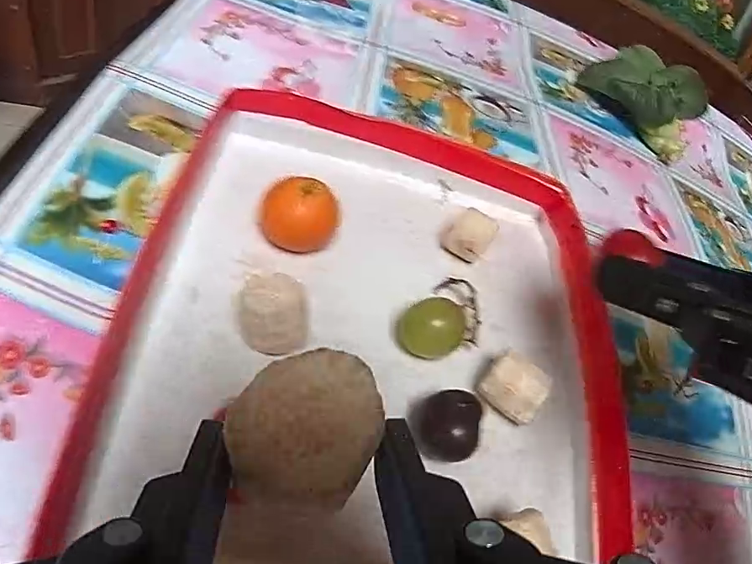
Give your best guess for how wide the orange located at column 300, row 213 is. I need it in centimeters. Number only.

3.4

Give the depth of the orange located at column 300, row 213 relative to the camera. I need it in centimeters. Number only.

21.1

How far does the camera sit from the green grape located at column 431, row 330 (centimeters)? Number only.

19.7

